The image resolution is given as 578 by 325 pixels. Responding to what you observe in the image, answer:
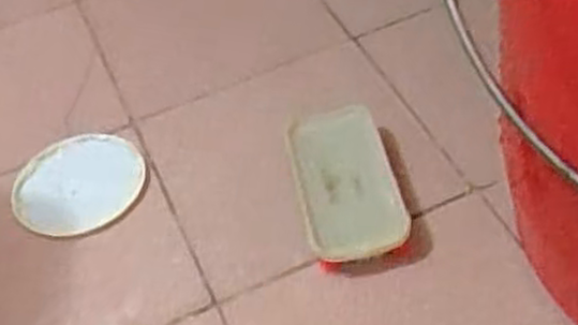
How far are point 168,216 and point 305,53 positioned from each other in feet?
0.631

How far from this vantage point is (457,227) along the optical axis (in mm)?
575

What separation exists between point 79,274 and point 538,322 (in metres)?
0.316

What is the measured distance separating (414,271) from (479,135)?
0.185 metres

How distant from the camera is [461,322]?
0.517 metres

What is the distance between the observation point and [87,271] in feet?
1.930

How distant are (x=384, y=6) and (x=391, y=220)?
0.264m

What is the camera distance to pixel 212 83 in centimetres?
70.2

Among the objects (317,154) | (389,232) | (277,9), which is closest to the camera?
(389,232)

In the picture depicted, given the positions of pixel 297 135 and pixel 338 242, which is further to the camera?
pixel 297 135

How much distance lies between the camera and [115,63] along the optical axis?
29.13 inches

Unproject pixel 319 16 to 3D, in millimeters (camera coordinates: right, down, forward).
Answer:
(27, -130, 740)

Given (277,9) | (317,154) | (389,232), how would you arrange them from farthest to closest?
1. (277,9)
2. (317,154)
3. (389,232)

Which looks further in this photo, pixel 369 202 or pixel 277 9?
pixel 277 9

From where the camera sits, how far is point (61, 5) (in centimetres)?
78.2

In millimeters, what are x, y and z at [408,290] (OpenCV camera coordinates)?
(79, 85, 542)

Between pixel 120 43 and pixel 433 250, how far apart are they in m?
0.365

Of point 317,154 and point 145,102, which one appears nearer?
point 317,154

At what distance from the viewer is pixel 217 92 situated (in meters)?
0.692

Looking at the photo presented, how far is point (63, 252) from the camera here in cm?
60.2

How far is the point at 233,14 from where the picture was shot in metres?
0.768

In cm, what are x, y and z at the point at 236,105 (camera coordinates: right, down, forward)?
(-4.3, -4.7, 68.4)

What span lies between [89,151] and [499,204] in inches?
12.66
